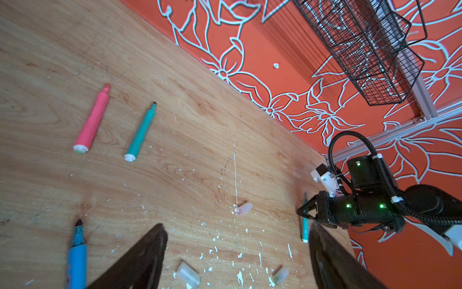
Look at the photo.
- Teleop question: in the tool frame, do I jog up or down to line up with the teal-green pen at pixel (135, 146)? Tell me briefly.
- It's down.
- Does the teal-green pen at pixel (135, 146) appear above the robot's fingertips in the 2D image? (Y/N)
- Y.
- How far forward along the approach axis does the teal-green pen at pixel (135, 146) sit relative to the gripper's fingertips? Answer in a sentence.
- The along-axis distance from the fingertips to the teal-green pen at pixel (135, 146) works out to 167mm.
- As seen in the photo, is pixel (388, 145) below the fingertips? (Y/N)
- N.
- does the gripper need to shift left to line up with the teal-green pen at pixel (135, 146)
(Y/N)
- Y.
